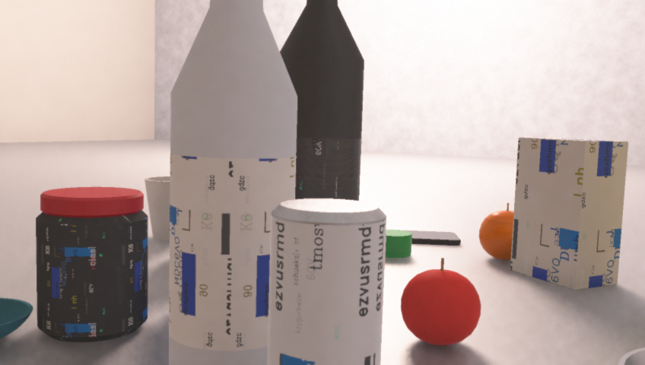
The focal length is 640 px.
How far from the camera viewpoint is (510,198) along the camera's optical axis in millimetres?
1515

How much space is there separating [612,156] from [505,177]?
144.3 centimetres

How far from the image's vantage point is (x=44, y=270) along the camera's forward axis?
0.477 meters

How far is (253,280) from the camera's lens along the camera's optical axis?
0.363 metres

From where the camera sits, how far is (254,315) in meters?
0.365

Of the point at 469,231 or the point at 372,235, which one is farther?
the point at 469,231

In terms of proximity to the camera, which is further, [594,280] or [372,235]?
[594,280]

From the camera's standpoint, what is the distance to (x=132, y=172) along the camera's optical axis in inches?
72.85

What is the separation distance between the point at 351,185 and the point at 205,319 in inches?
11.28

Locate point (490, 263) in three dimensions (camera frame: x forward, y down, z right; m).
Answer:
(0.797, 0.101, 0.210)

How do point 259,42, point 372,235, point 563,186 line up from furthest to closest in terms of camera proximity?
point 563,186 → point 259,42 → point 372,235

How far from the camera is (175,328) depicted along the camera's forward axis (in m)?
0.376

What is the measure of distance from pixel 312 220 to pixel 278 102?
0.113 meters

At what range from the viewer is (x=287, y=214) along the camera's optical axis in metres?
0.276

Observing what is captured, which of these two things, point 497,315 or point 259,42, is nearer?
point 259,42

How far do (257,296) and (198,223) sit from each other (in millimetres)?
54

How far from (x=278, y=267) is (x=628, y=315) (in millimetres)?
444

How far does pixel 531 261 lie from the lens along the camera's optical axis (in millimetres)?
732

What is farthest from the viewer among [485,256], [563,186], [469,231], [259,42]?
[469,231]

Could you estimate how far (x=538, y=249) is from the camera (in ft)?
2.368

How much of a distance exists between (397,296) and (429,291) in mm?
155

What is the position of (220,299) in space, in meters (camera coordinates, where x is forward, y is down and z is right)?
(0.360, 0.066, -0.058)

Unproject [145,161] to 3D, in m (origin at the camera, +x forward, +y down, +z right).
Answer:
(2.304, -0.076, -0.639)
